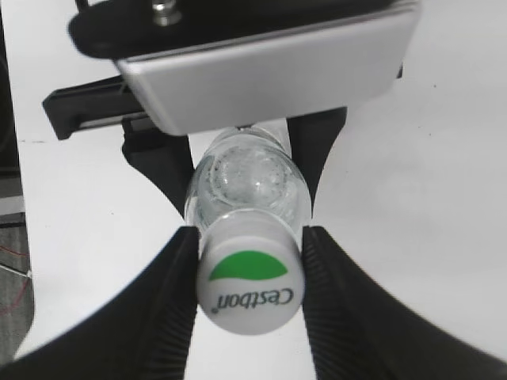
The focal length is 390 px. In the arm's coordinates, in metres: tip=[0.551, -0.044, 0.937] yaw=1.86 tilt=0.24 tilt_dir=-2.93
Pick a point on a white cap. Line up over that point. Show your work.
White cap: at (249, 285)
Going straight down, the gripper lands at: (251, 257)
Offset right in the picture ≈ -0.001 m
Offset up in the picture ≈ -0.001 m
Picture right, in the arm's axes = (cos(yaw), sin(yaw)) = (cos(1.86), sin(1.86)) = (-0.285, 0.958)
Picture up, in the arm's axes = (-sin(yaw), cos(yaw)) = (-0.958, -0.285)
Move = offset right · picture right + offset up · picture up = -0.001 · (-0.285, 0.958) + (-0.001) · (-0.958, -0.285) = (0.001, -0.001) m
New position = tip + move = (0.551, -0.044) + (0.001, -0.001) = (0.552, -0.045) m
Distance to move = √(0.001² + (-0.001)²) = 0.001 m
Lined up already (within 0.02 m)? 0.001 < 0.02, so yes
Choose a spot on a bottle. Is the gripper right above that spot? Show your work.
Bottle: at (249, 178)
Going straight down, the gripper lands at: (251, 257)
Offset right in the picture ≈ 0.001 m
Offset up in the picture ≈ 0.017 m
Picture right, in the arm's axes = (cos(yaw), sin(yaw)) = (cos(1.86), sin(1.86)) = (-0.285, 0.958)
Picture up, in the arm's axes = (-sin(yaw), cos(yaw)) = (-0.958, -0.285)
Move = offset right · picture right + offset up · picture up = 0.001 · (-0.285, 0.958) + 0.017 · (-0.958, -0.285) = (-0.017, -0.004) m
New position = tip + move = (0.551, -0.044) + (-0.017, -0.004) = (0.534, -0.048) m
Distance to move = √((-0.017)² + (-0.004)²) = 0.017 m
Lined up (within 0.02 m)? 0.017 < 0.02, so yes
